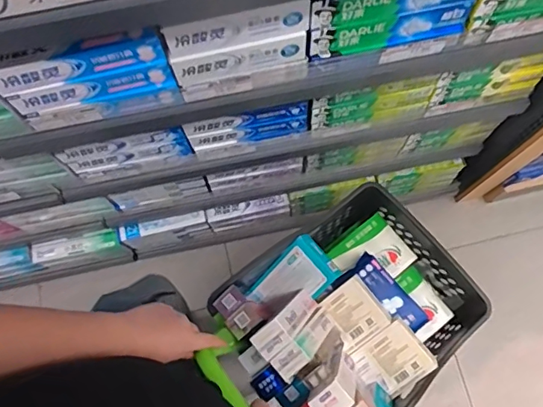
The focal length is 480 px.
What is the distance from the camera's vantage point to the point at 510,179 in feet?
4.350

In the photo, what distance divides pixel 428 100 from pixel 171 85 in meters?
0.497

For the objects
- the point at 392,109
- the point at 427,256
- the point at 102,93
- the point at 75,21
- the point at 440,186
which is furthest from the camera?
the point at 440,186

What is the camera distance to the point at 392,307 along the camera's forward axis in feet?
3.206

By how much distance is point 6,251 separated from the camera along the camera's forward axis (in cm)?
120.9

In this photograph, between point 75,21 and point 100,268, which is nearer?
point 75,21

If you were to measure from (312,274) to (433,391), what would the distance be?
0.771 m

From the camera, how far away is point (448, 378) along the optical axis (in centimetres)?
144.3

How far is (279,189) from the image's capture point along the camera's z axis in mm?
1233

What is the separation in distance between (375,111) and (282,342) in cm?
46.9

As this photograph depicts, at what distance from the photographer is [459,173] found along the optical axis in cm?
128.4

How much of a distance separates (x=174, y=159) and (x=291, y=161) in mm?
265

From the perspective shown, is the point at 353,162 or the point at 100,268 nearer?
the point at 353,162

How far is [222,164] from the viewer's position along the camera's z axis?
0.987m

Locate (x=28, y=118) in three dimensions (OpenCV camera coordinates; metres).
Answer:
(-0.348, -0.122, 0.693)

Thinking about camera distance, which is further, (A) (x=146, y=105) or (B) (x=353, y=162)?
(B) (x=353, y=162)

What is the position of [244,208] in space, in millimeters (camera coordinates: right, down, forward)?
(-70, 13, 1258)

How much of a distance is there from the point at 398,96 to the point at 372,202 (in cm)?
27.1

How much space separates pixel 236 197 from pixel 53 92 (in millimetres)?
616

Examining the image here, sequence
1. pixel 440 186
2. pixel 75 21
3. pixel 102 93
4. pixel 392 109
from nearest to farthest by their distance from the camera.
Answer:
pixel 75 21 < pixel 102 93 < pixel 392 109 < pixel 440 186

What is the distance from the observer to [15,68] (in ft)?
1.962

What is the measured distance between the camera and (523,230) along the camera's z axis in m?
1.479

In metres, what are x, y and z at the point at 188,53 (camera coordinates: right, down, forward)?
(-0.112, -0.200, 0.647)
